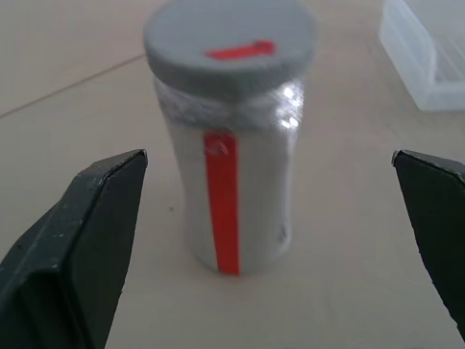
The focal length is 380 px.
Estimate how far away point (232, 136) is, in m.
0.108
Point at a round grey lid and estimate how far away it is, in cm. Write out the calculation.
Pixel: (228, 43)
Opposite edges: (144, 44), (314, 44)
Apparent span = 314 - 144 = 170 px
Real span ~ 4.7 cm
Depth = focal length * real span / apparent span = 380 * 4.7 / 170 = 10.5 cm
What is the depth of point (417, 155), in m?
0.095
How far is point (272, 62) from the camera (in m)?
0.096
